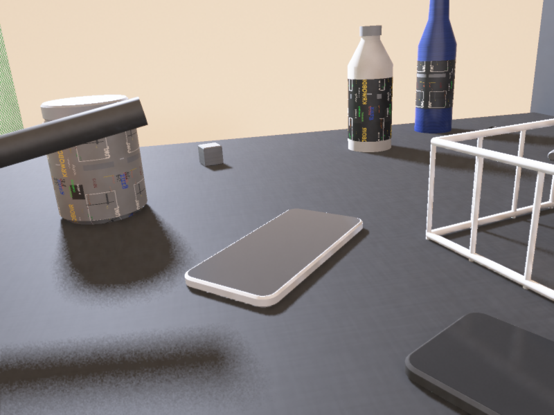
larger camera distance the cube located at (210, 154) or the spot at pixel (355, 299) ... The cube located at (210, 154)
distance camera to the bottle located at (370, 94) ... 0.668 m
the jar located at (96, 169) distance to camera ... 0.448 m
viewer distance to the spot at pixel (253, 304) ... 0.308 m
range to the phone located at (273, 256) ... 0.358 m
the spot at pixel (464, 322) camera distance ... 0.265 m
the spot at pixel (272, 251) depth (from camera) ... 0.368 m
Euclidean the jar located at (96, 169)–the cube located at (210, 154) ... 0.229 m
